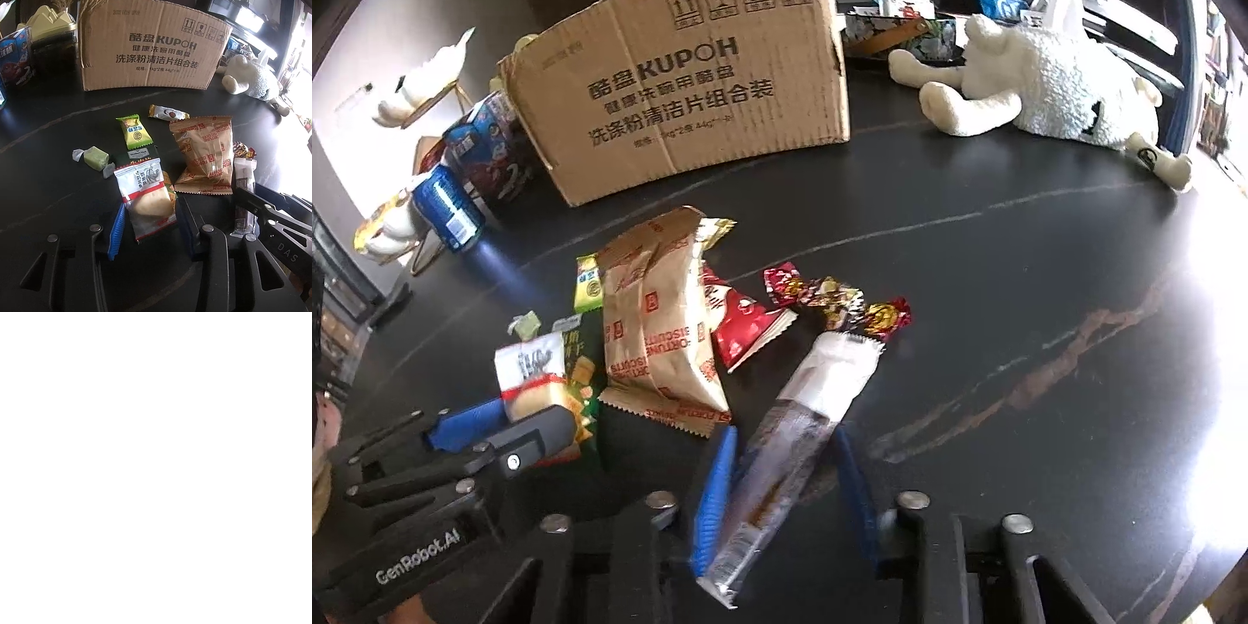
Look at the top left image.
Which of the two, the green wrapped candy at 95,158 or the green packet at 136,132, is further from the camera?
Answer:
The green packet, I'd say.
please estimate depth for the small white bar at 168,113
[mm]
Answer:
About 193 mm.
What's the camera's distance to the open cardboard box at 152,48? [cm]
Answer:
Depth: 16.5 cm.
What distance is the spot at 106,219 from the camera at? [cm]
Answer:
The spot at 106,219 sits about 8.3 cm away.
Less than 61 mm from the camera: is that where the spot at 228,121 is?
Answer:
nope
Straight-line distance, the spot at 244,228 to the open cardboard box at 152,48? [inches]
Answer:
Around 9.8 in.
